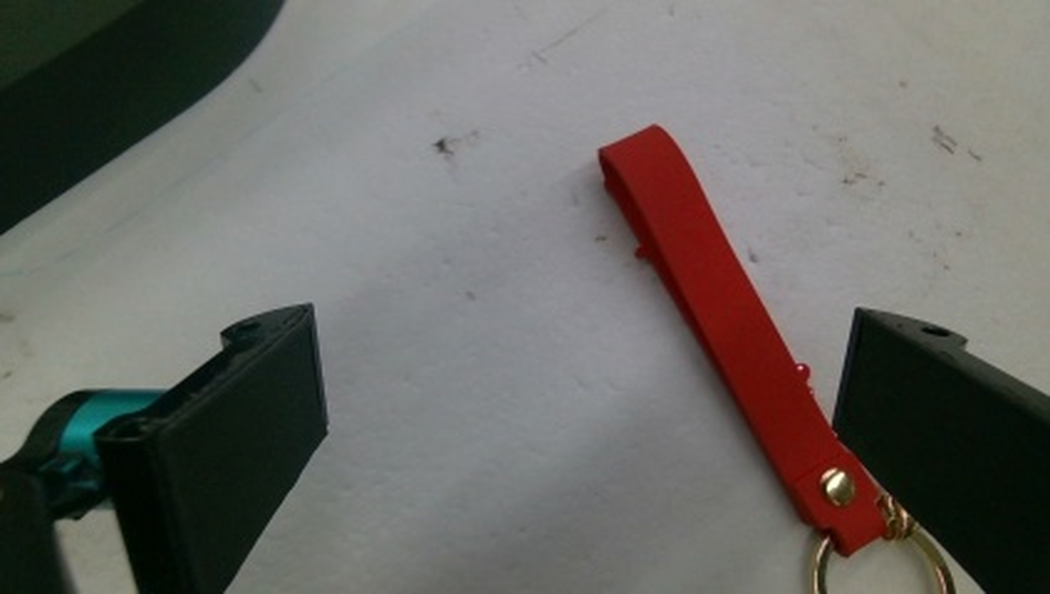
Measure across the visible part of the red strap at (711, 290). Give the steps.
True size ≈ 11.0 cm
Endpoints: (623, 139), (861, 547)
Apparent size = √((861 − 623)² + (547 − 139)²) = 472 px
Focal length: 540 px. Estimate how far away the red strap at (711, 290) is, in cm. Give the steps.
Depth = focal length × true size ÷ apparent size = 540 × 11.0 ÷ 472 = 12.6 cm
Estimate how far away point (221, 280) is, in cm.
13.5
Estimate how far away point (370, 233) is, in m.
0.140
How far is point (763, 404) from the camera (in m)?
0.126
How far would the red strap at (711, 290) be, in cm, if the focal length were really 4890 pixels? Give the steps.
Depth = focal length × true size ÷ apparent size = 4890 × 11.0 ÷ 472 = 114.0 cm
